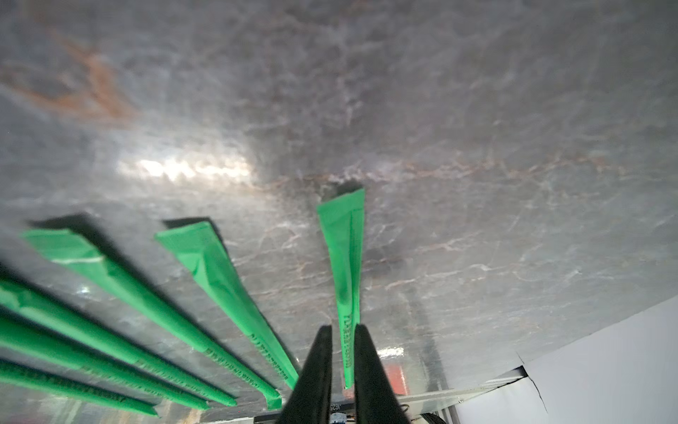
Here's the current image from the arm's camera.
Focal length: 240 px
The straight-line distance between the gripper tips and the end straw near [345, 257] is 3.7 cm.
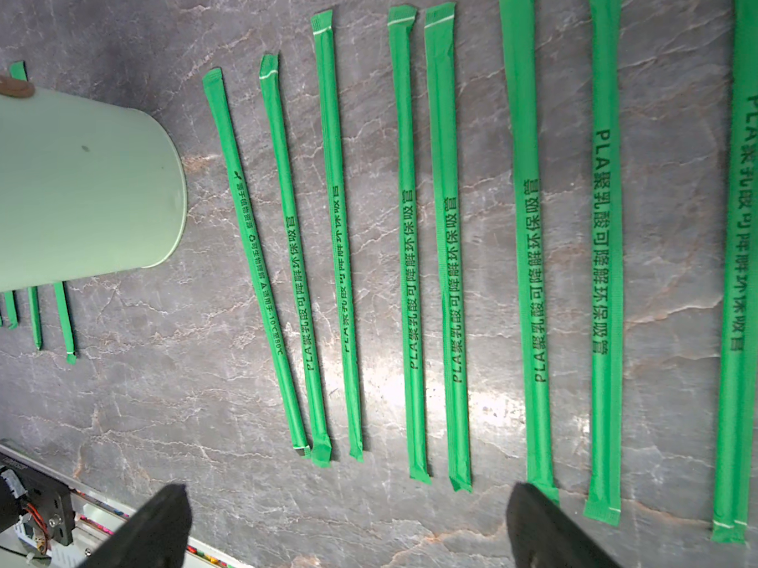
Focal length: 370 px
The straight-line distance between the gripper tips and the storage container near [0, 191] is 19.2 cm.
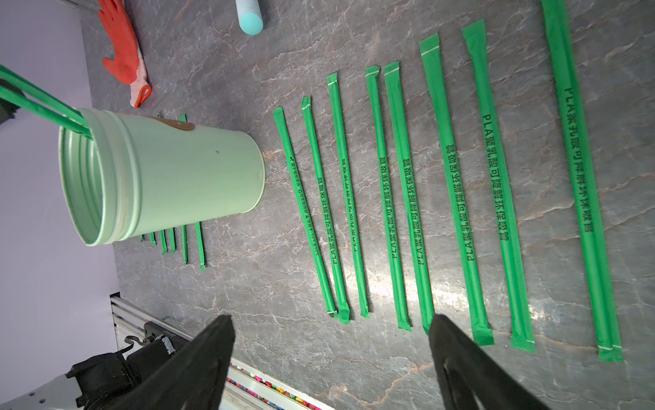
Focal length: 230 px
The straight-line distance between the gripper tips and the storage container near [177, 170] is 19.1 cm.
